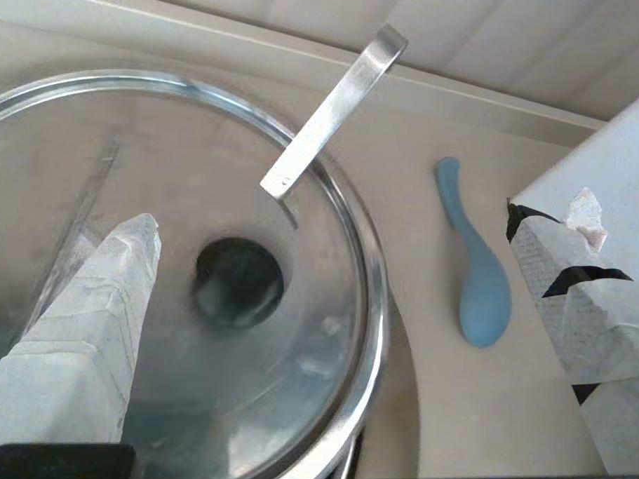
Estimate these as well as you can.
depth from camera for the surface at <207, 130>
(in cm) roughly 26.6 cm
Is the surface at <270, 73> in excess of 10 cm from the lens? yes
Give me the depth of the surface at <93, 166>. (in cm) roughly 22.8 cm
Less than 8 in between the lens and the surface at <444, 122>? no
